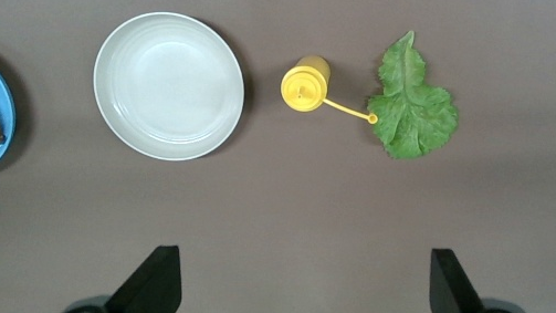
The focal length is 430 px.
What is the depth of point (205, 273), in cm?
64.3
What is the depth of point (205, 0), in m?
0.56
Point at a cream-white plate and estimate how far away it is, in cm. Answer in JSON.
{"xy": [169, 82], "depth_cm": 57.7}
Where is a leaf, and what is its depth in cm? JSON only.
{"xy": [417, 113], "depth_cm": 57.2}
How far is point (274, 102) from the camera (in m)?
0.59
